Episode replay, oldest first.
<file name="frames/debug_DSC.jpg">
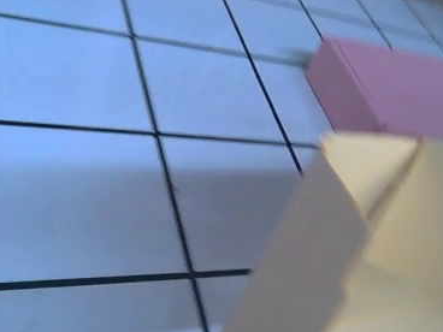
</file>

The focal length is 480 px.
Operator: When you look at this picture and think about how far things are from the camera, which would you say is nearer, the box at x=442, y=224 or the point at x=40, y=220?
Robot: Looks like the box at x=442, y=224.
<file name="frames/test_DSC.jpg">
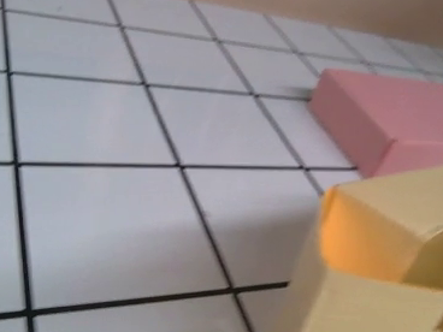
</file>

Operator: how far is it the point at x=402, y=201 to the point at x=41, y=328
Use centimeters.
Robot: My estimate is 15.3 centimetres.
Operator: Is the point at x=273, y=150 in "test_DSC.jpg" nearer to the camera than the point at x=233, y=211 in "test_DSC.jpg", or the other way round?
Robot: I'd say the point at x=233, y=211 in "test_DSC.jpg".
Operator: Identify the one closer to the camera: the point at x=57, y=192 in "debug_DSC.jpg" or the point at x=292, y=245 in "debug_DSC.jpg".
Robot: The point at x=292, y=245 in "debug_DSC.jpg" is closer to the camera.
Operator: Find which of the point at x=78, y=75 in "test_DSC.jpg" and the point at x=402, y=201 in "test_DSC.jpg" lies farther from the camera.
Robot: The point at x=78, y=75 in "test_DSC.jpg" is the farther one.
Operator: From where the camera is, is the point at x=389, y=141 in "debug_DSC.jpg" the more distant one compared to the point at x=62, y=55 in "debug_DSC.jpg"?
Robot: nope
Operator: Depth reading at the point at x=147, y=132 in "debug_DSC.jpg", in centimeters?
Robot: Around 30.2 centimetres.
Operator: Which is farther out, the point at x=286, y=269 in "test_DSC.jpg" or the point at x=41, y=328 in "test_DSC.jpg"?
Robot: The point at x=286, y=269 in "test_DSC.jpg" sits farther back.
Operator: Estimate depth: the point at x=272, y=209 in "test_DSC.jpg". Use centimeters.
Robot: Somewhere near 30.8 centimetres.
